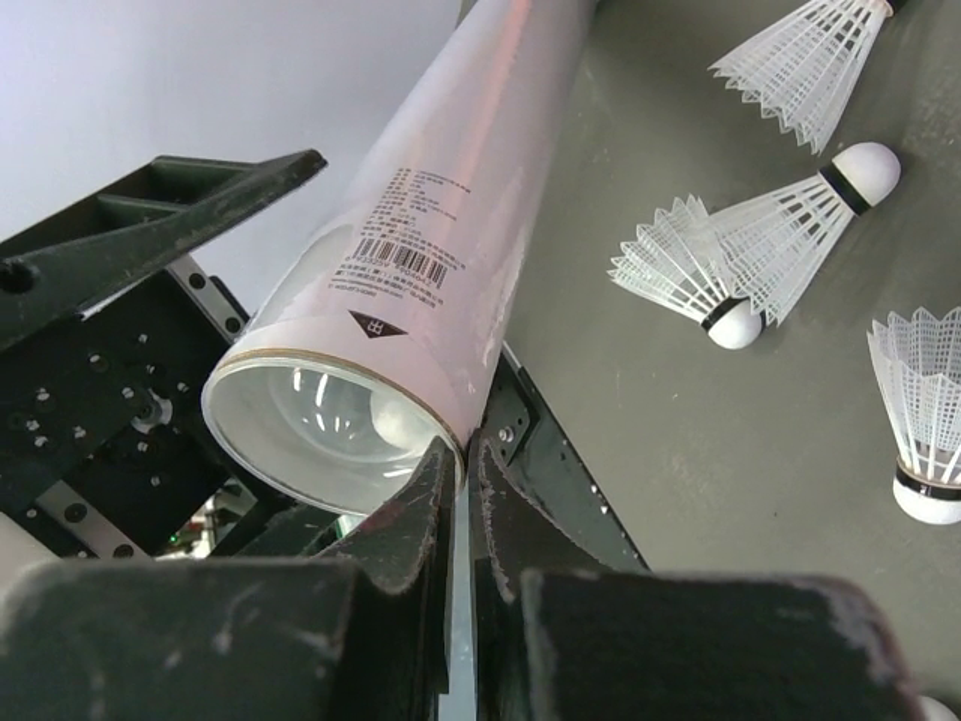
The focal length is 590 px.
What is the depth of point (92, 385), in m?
0.180
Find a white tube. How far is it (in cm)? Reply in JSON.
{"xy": [368, 353], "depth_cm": 12.1}
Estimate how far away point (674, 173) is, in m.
0.350
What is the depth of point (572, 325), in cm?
44.2
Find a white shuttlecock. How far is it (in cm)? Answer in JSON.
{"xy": [799, 68], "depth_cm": 23.7}
